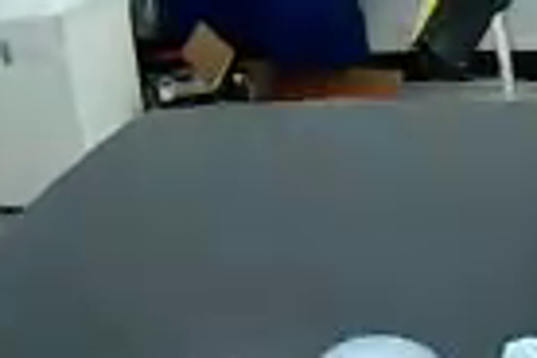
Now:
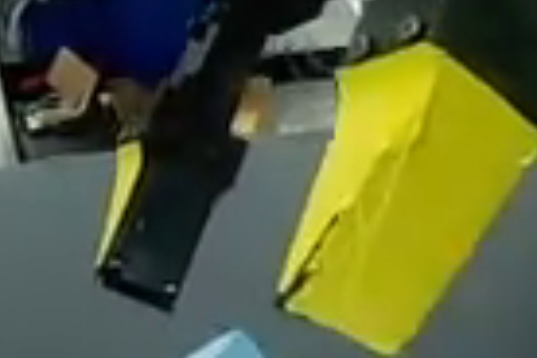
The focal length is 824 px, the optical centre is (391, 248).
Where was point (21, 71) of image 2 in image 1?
[155, 45]
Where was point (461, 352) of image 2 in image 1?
out of view
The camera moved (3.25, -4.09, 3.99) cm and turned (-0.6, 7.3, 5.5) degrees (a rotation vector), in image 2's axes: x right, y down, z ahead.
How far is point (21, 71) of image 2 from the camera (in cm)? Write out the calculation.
Same point in image 1: (155, 45)
Lens distortion: too large to triangulate
Depth by eye ≈ 245.1 cm
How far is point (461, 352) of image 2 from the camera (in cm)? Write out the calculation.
Same point in image 1: out of view, so can't triangulate
Depth by eye ≈ 38.7 cm
